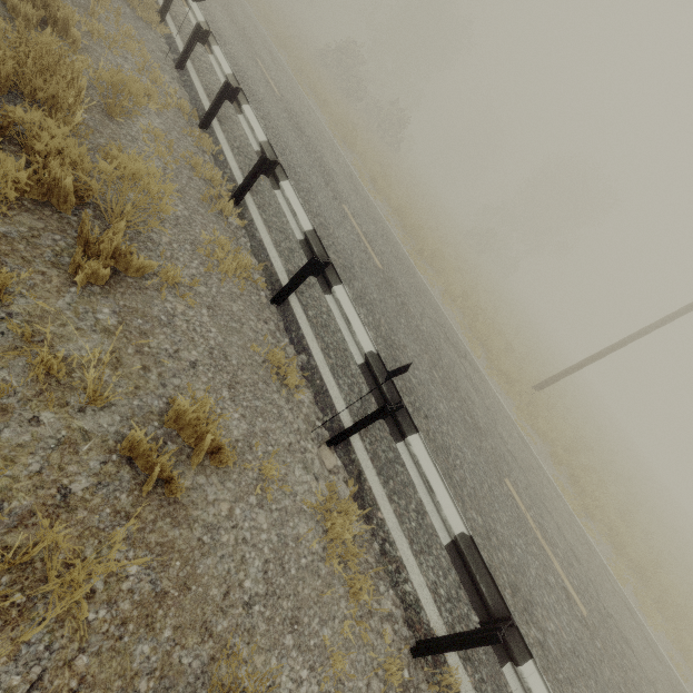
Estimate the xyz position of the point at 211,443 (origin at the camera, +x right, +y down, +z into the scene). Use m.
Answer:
(-1.07, 0.77, 2.82)

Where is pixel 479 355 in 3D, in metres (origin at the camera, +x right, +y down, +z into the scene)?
(4.38, 0.30, 11.68)

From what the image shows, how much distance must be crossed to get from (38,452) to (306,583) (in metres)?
2.13

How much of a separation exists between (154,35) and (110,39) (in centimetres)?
193

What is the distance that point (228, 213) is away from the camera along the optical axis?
17.0 ft

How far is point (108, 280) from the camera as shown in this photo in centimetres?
318

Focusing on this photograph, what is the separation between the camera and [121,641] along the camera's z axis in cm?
191

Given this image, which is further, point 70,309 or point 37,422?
point 70,309

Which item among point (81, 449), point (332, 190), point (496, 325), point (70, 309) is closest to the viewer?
point (81, 449)

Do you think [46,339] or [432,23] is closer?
[46,339]

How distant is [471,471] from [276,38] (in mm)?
25700

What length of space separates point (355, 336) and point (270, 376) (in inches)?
42.2

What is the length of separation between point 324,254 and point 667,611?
13.3m

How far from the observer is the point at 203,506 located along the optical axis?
2.63 m

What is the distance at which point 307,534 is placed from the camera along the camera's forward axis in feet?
10.3

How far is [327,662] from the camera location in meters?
2.62

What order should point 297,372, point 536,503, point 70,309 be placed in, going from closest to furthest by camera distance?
point 70,309 < point 297,372 < point 536,503

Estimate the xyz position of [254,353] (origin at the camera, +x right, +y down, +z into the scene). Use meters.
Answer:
(-1.04, 0.08, 4.01)

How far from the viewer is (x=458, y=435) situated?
6.11 metres

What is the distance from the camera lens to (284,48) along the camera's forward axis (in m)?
20.4

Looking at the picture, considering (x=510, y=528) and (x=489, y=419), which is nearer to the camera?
(x=510, y=528)

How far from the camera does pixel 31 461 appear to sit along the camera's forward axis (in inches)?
82.0
